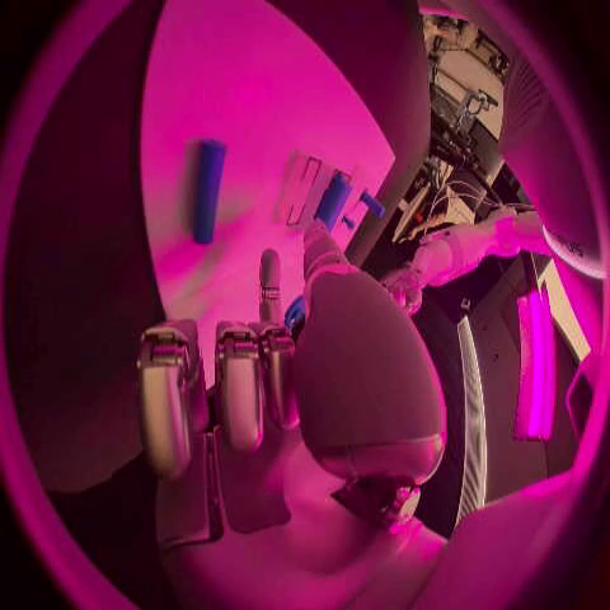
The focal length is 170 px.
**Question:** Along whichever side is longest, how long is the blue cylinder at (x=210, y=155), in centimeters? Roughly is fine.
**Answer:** about 5 cm

